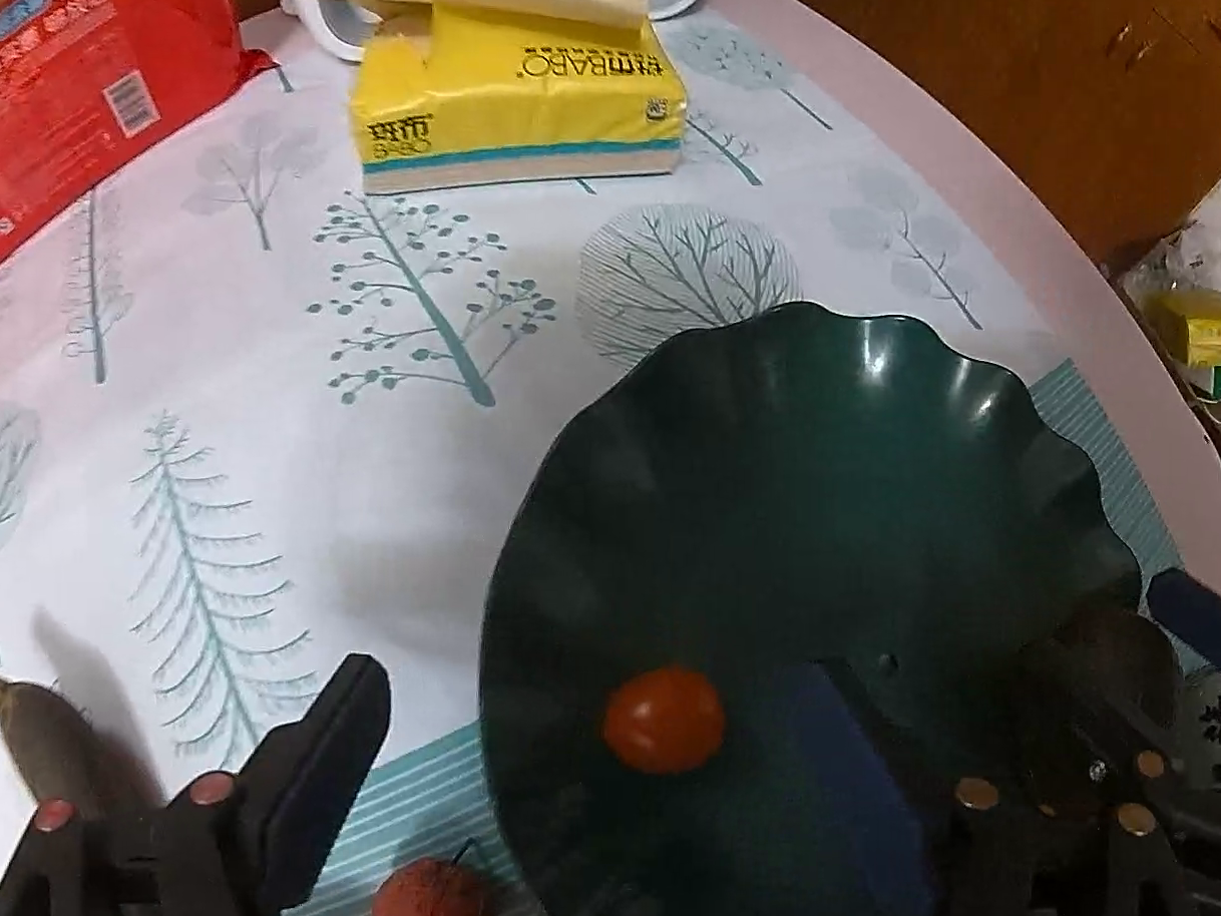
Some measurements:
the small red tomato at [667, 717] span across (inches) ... 1
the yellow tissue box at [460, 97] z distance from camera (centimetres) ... 19
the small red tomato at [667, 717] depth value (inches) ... 6
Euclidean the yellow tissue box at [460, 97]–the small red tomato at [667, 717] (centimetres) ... 22
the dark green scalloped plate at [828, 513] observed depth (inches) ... 7
